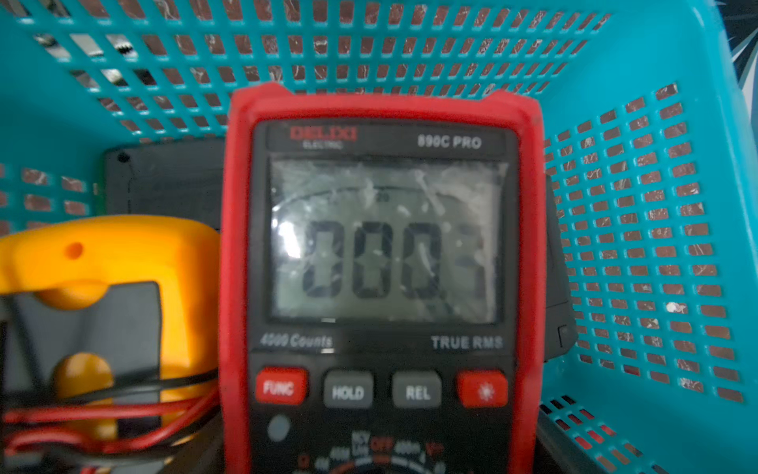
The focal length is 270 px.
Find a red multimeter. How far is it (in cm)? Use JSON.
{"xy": [404, 190], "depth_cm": 6.4}
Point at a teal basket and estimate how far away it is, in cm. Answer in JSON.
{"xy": [119, 73], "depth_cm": 11.0}
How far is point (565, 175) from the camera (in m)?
0.20
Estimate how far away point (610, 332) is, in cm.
18.5
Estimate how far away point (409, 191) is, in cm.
6.4
